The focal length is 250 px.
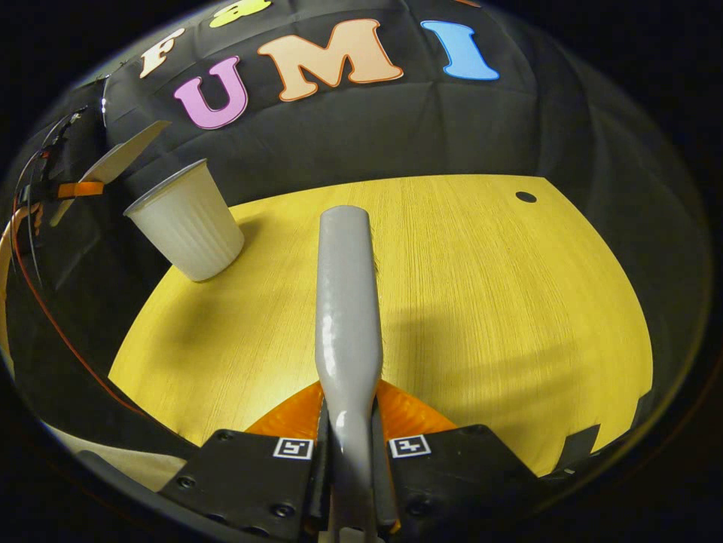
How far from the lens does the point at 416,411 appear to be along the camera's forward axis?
0.291 ft

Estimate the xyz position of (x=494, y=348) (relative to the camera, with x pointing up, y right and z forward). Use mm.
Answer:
(-96, 152, 231)

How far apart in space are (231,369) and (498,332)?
338mm

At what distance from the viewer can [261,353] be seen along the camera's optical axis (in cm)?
27.2

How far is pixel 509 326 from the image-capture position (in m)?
0.245

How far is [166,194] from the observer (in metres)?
0.265

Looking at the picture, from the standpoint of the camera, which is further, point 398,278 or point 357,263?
point 398,278

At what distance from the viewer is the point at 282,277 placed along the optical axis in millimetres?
369

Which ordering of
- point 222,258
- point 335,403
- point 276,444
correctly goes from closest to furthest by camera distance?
point 276,444 → point 335,403 → point 222,258

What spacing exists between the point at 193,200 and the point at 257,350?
0.954ft

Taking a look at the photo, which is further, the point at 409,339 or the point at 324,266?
the point at 409,339

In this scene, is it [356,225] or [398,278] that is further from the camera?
[398,278]

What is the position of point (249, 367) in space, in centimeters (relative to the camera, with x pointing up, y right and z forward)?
(-13.7, -14.0, 25.8)

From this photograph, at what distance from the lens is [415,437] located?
0.063m

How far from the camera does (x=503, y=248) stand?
1.115 ft

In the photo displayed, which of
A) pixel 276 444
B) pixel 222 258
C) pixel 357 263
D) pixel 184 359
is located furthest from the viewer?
pixel 222 258

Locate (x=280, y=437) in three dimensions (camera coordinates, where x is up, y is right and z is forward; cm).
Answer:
(-6.6, -2.8, 6.2)

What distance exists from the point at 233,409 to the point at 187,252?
310mm

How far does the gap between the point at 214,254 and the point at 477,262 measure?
0.448 m

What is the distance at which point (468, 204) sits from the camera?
43.6cm

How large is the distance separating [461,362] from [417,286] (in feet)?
0.420

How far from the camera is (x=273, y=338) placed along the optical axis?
0.286 meters

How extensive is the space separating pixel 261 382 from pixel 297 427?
0.203 m
